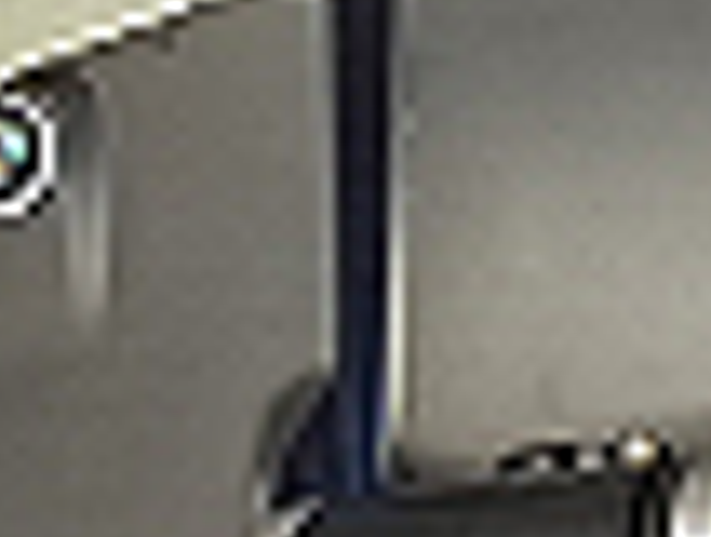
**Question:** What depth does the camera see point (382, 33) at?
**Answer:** Approximately 22.6 inches.

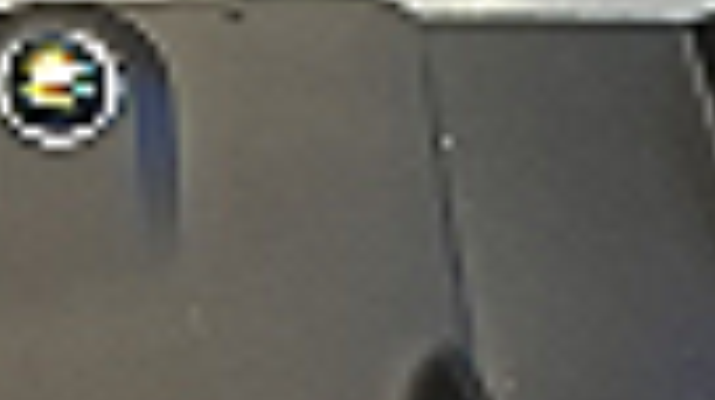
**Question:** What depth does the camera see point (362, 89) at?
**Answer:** Approximately 18.7 inches.

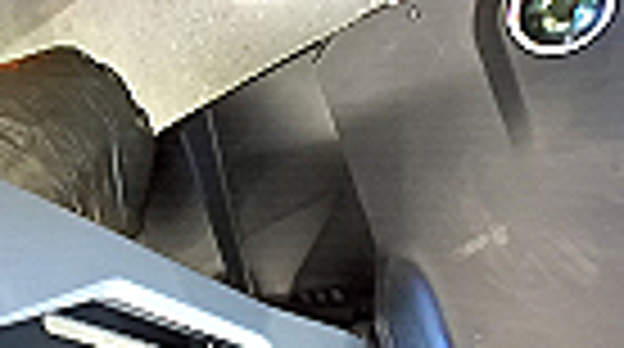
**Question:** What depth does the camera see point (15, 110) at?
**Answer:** Approximately 13.1 inches.

